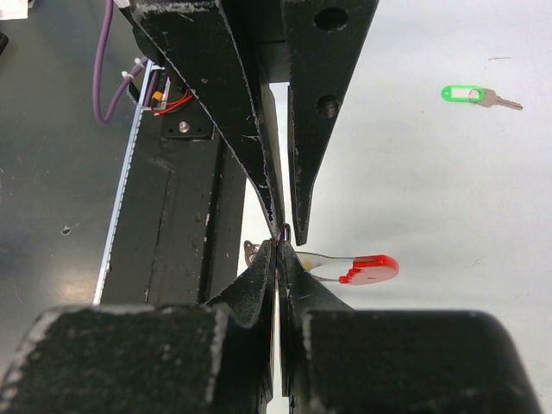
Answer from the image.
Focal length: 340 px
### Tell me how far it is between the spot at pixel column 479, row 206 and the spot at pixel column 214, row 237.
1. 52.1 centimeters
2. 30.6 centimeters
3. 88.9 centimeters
2.

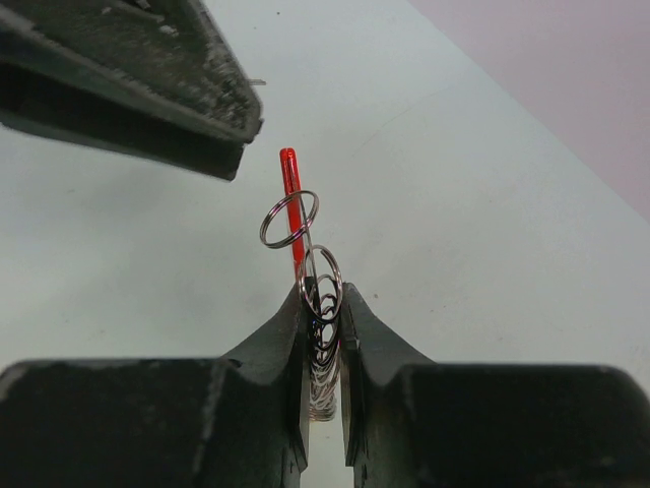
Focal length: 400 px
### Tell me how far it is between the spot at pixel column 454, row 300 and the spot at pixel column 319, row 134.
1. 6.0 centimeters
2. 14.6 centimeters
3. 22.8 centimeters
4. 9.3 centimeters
3.

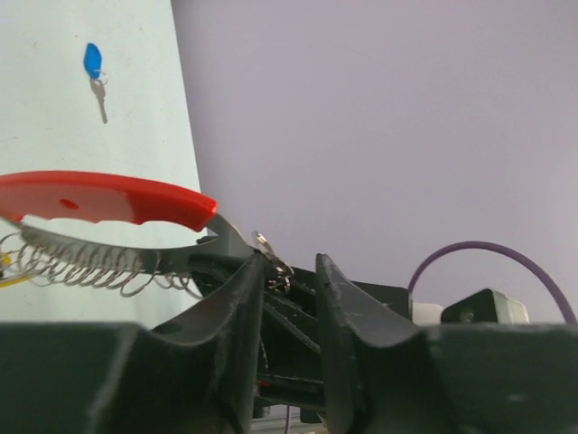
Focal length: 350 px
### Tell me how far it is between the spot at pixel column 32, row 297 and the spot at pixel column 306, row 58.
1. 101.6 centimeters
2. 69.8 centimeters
2.

